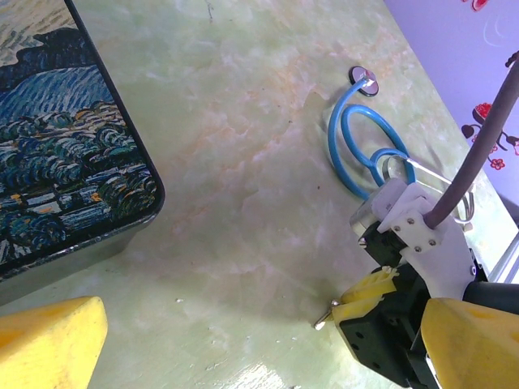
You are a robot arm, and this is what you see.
To point right at the painted tin at pixel (66, 138), I need to shift 8.0 cm to the left and 3.0 cm up.
Measured from the fingertips, the blue stethoscope at pixel (350, 136) is 27.5 cm away.
Depth-wise, along the approach, the painted tin at pixel (66, 138) lies in front of the fingers by 5.1 cm.
